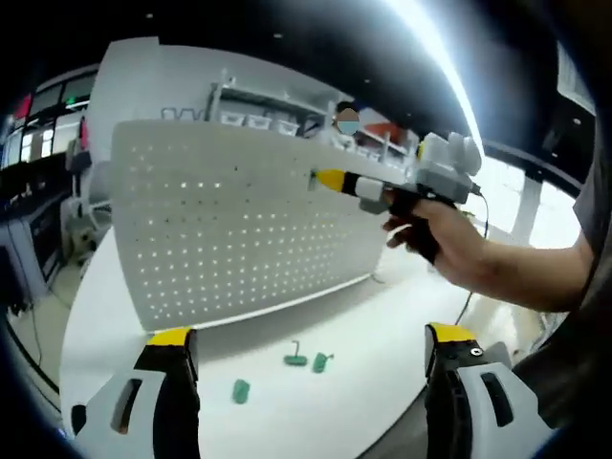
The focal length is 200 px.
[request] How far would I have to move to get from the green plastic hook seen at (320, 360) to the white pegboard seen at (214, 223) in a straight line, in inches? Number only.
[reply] 12.1
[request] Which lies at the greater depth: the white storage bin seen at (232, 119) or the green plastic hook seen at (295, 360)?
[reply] white storage bin
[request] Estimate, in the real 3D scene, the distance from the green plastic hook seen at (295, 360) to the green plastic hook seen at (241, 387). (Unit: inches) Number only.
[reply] 4.6
